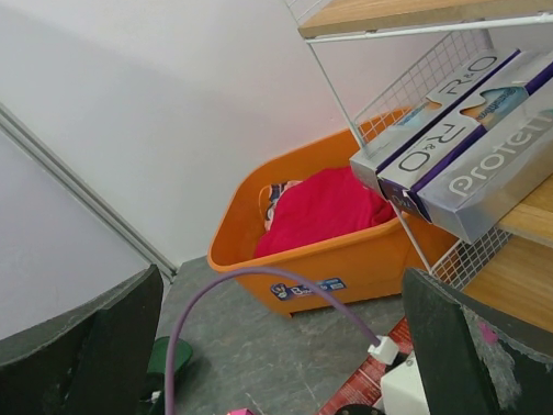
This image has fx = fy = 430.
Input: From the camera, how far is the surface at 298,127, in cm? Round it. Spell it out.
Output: seventy-eight centimetres
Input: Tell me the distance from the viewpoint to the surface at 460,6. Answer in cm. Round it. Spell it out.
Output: twenty-two centimetres
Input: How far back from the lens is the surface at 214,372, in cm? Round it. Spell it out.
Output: seventy-five centimetres
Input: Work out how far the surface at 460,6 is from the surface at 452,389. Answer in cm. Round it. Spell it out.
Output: nineteen centimetres
